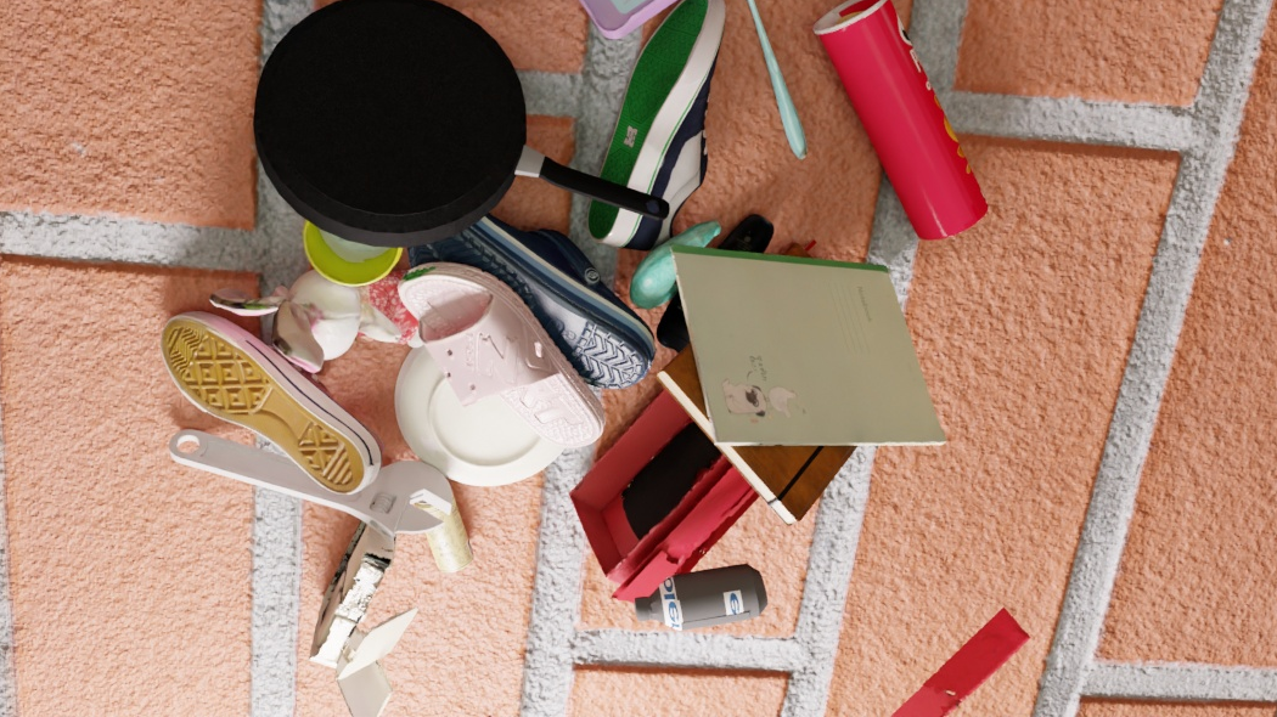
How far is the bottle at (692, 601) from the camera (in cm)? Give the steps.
Edges: (635, 609), (765, 588)
Real span parallel to the image plane ~ 11.3 cm
Span in pixels = sqrt((765 - 635)**2 + (609 - 588)**2) = 132 px
Focal length ~ 1120 px
Distance from the camera = focal length * real span / span in pixels = 1120 * 11.3 / 132 = 95.9 cm
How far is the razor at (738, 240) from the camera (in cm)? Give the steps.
Edges: (764, 218), (660, 344)
Real span parallel to the image plane ~ 15.3 cm
Span in pixels = sqrt((764 - 660)**2 + (344 - 218)**2) = 163 px
Distance from the camera = focal length * real span / span in pixels = 1120 * 15.3 / 163 = 105.1 cm
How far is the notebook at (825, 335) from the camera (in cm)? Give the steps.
Edges: (674, 250), (944, 441)
Real span parallel to the image plane ~ 28.8 cm
Span in pixels = sqrt((944 - 674)**2 + (441 - 250)**2) = 331 px
Distance from the camera = focal length * real span / span in pixels = 1120 * 28.8 / 331 = 97.5 cm
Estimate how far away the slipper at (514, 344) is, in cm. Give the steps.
Edges: (424, 265), (570, 449)
Real span parallel to the image plane ~ 20.6 cm
Span in pixels = sqrt((570 - 424)**2 + (449 - 265)**2) = 235 px
Distance from the camera = focal length * real span / span in pixels = 1120 * 20.6 / 235 = 98.2 cm
